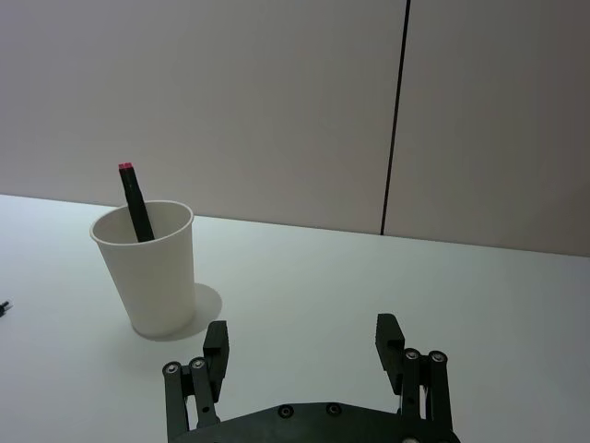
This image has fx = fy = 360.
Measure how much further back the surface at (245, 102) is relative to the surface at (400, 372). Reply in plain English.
Roughly 34.9 cm.
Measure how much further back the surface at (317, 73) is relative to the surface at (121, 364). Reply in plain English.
Roughly 11.2 cm.
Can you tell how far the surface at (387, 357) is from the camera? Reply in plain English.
It's about 14.6 cm away.
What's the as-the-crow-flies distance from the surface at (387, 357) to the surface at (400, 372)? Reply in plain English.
My estimate is 1.0 cm.
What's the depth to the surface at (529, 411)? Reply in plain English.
The depth is 29.1 cm.
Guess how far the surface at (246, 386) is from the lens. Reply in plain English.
About 31.1 cm from the camera.
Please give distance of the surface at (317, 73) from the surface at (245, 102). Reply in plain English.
Straight line: 10.5 cm.
